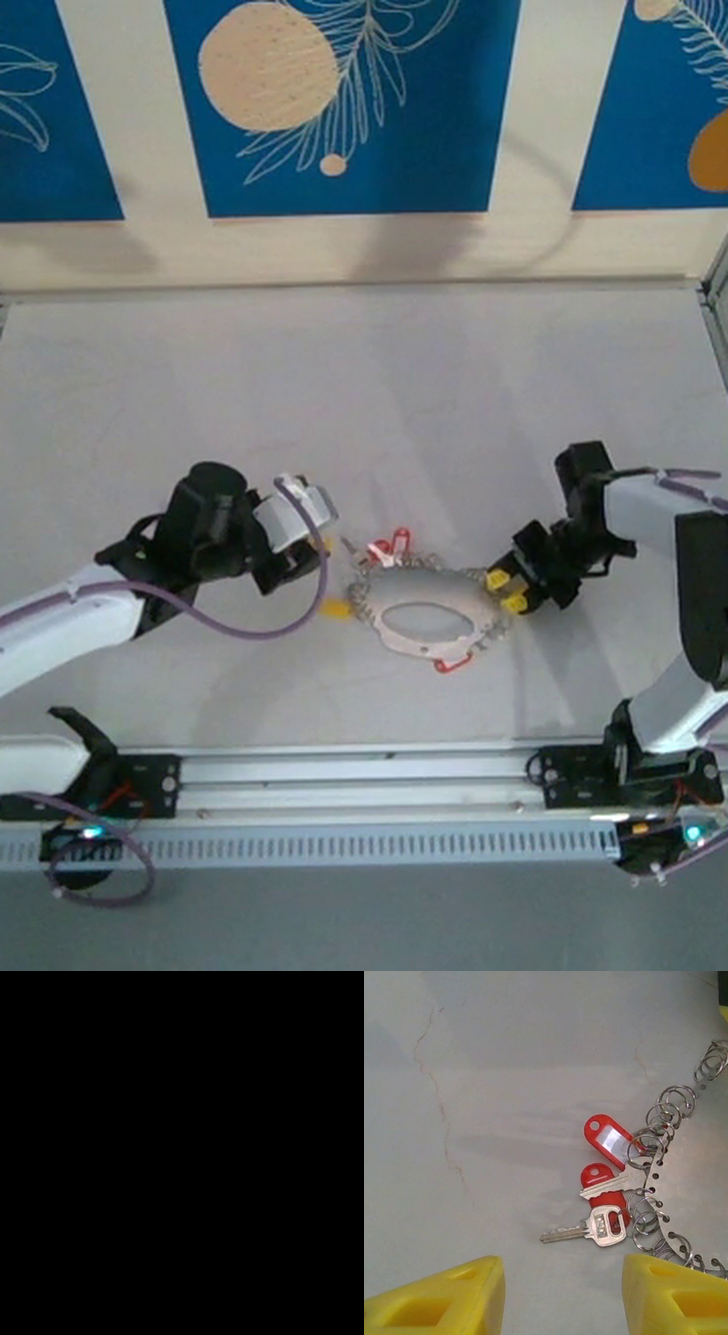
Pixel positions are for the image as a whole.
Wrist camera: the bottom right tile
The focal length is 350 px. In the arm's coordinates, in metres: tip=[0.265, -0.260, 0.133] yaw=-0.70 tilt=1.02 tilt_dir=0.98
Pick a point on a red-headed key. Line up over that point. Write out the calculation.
Red-headed key: pixel (601, 1178)
Where the gripper would land: (599, 1315)
Gap right in the picture ≈ 0.007 m
Gap up in the picture ≈ 0.082 m
Picture right, in the arm's axes = (cos(yaw), sin(yaw)) = (cos(-0.70), sin(-0.70)) = (0.765, -0.644)
Picture up, in the arm's axes = (-sin(yaw), cos(yaw)) = (0.644, 0.765)
Move = gap right × picture right + gap up × picture up = 0.007 × (0.765, -0.644) + 0.082 × (0.644, 0.765) = (0.058, 0.058) m
Target = tip + move = (0.265, -0.260) + (0.058, 0.058) = (0.323, -0.202) m
Length of the move = √(0.058² + 0.058²) = 0.082 m
Lined up already (within 0.02 m)? 0.082 ≥ 0.02, so no
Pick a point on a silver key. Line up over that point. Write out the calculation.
Silver key: pixel (590, 1231)
Where the gripper would land: (599, 1315)
Gap right in the picture ≈ -0.002 m
Gap up in the picture ≈ 0.048 m
Picture right, in the arm's axes = (cos(yaw), sin(yaw)) = (cos(-0.70), sin(-0.70)) = (0.765, -0.644)
Picture up, in the arm's axes = (-sin(yaw), cos(yaw)) = (0.644, 0.765)
Move = gap right × picture right + gap up × picture up = -0.002 × (0.765, -0.644) + 0.048 × (0.644, 0.765) = (0.029, 0.038) m
Target = tip + move = (0.265, -0.260) + (0.029, 0.038) = (0.294, -0.222) m
Length of the move = √(0.029² + 0.038²) = 0.048 m
Lined up already (within 0.02 m)? 0.048 ≥ 0.02, so no
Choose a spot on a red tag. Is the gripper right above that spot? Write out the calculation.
Red tag: pixel (608, 1135)
Where the gripper would land: (599, 1315)
Gap right in the picture ≈ 0.014 m
Gap up in the picture ≈ 0.107 m
Picture right, in the arm's axes = (cos(yaw), sin(yaw)) = (cos(-0.70), sin(-0.70)) = (0.765, -0.644)
Picture up, in the arm's axes = (-sin(yaw), cos(yaw)) = (0.644, 0.765)
Move = gap right × picture right + gap up × picture up = 0.014 × (0.765, -0.644) + 0.107 × (0.644, 0.765) = (0.080, 0.073) m
Target = tip + move = (0.265, -0.260) + (0.080, 0.073) = (0.345, -0.187) m
Length of the move = √(0.080² + 0.073²) = 0.108 m
Lined up (within 0.02 m)? 0.108 ≥ 0.02, so no
